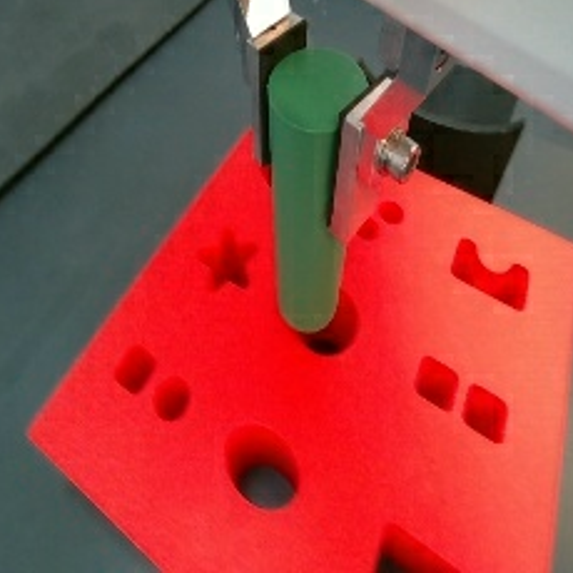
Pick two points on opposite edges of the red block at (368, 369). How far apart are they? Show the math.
Real size ≈ 24.7 cm
Edges: (92, 341), (566, 389)
Size in the image = √((566 - 92)² + (389 - 341)²) = 476 px
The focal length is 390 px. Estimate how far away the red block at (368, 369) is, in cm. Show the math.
Depth = focal length × real size / size in the image = 390 × 24.7 / 476 = 20.2 cm
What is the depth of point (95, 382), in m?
0.201
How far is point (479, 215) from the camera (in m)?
0.249
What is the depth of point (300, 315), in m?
0.186
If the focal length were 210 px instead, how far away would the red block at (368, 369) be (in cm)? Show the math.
Depth = focal length × real size / size in the image = 210 × 24.7 / 476 = 10.9 cm
